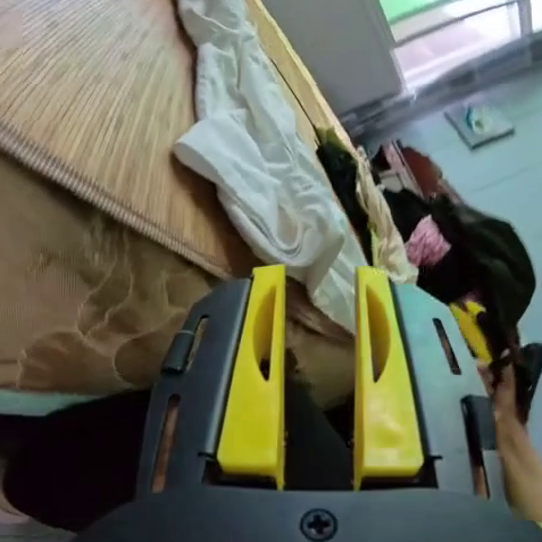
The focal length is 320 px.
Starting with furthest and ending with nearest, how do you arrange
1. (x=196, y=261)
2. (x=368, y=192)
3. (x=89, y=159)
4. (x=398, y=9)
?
(x=398, y=9) > (x=368, y=192) > (x=196, y=261) > (x=89, y=159)

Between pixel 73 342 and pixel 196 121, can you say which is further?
pixel 196 121

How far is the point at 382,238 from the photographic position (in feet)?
3.306

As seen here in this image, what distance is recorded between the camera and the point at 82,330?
0.596 ft

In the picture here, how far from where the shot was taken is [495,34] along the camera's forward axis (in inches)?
81.54

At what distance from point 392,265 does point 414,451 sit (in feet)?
3.198

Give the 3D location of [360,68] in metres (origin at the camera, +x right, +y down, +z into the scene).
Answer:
(0.724, -1.767, 2.401)

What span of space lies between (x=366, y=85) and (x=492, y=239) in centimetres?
214.4

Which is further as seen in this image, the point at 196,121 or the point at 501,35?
the point at 501,35

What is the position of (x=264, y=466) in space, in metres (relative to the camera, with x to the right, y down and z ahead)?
(-0.003, 0.041, 0.061)

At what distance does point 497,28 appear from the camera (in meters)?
2.019

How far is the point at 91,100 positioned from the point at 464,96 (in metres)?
3.405

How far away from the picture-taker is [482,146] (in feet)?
7.431

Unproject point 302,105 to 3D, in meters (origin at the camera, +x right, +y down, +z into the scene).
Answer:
(0.094, -0.563, 1.007)

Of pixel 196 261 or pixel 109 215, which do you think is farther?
pixel 196 261

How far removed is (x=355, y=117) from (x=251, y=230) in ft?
9.809

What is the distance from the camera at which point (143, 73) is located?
0.248m

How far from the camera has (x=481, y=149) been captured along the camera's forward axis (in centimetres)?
226.7

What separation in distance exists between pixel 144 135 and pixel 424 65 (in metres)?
3.307

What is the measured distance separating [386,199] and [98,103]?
4.230ft

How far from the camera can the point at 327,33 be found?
211.5cm

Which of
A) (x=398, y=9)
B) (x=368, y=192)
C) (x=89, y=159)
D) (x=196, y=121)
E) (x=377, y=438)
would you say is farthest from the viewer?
(x=398, y=9)

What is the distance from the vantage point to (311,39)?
2154 millimetres
